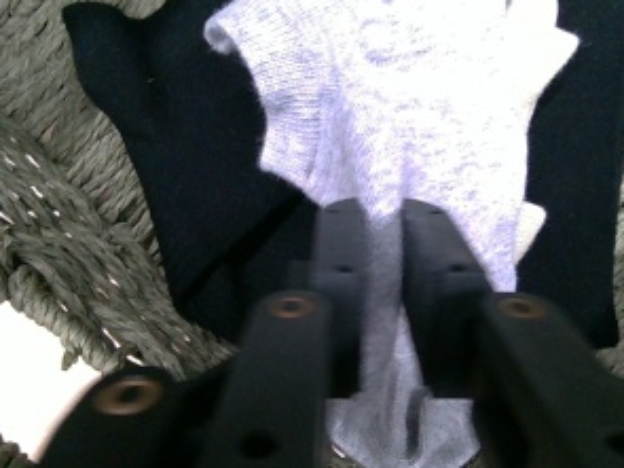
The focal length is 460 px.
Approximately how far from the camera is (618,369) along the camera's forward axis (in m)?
0.16

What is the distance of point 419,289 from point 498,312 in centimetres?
1.9

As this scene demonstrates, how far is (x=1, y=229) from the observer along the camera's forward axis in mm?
118

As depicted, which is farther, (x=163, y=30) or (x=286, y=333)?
(x=163, y=30)

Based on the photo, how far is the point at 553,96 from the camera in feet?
0.45

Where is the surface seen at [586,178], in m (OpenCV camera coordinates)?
(0.091, -0.018, 0.144)

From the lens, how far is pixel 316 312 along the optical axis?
7.4cm

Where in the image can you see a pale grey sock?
[398,121]

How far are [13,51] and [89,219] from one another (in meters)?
0.07

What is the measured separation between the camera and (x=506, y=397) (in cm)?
6.1

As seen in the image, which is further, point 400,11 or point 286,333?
point 400,11

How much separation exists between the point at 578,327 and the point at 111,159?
0.568ft

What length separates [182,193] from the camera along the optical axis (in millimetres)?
149

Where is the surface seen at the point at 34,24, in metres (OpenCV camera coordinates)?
(-0.095, -0.072, 0.166)

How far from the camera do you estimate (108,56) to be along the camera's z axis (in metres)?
0.14

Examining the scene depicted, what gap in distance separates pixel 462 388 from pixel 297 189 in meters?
0.08

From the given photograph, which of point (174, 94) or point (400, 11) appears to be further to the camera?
point (174, 94)

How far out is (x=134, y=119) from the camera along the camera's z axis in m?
0.15
